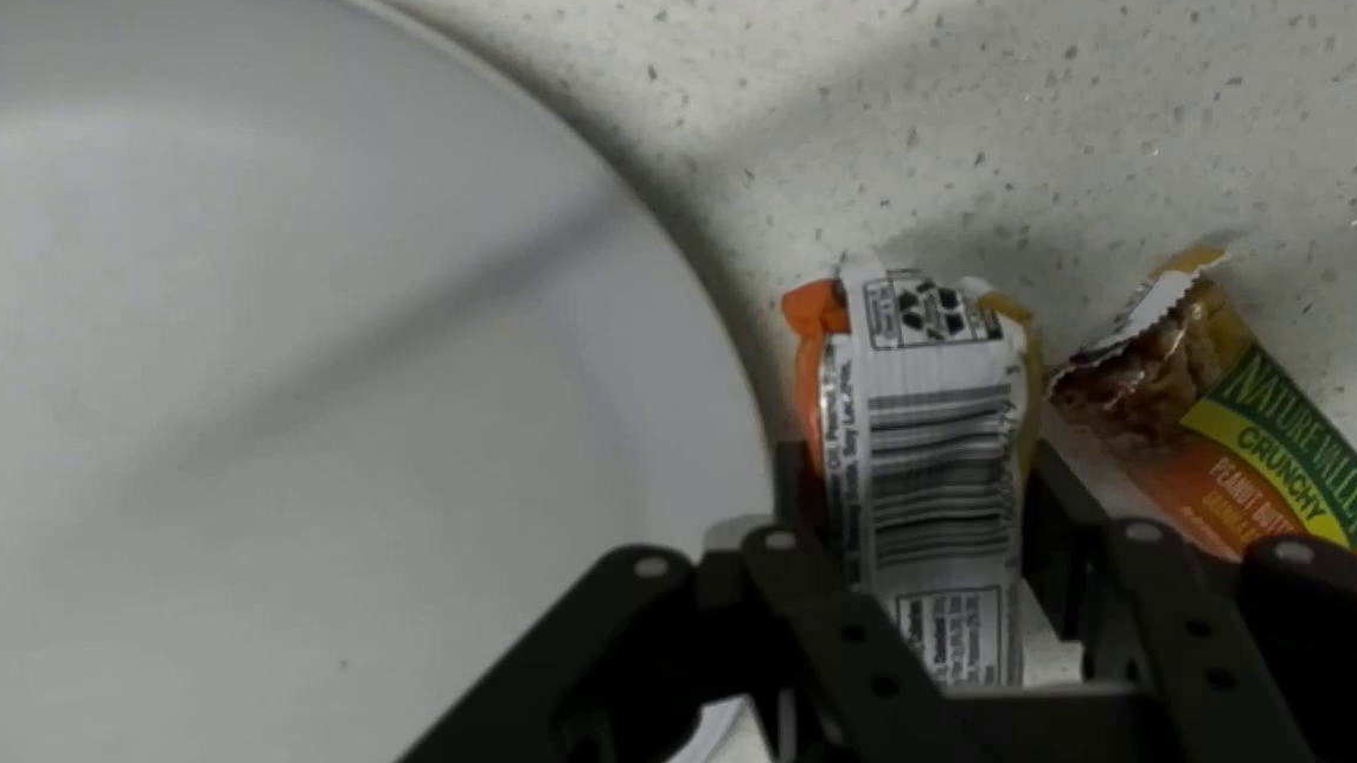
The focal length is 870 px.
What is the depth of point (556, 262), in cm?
18.9
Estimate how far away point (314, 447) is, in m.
0.205
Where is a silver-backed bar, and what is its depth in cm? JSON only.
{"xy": [936, 436], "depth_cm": 14.7}
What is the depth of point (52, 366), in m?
0.191
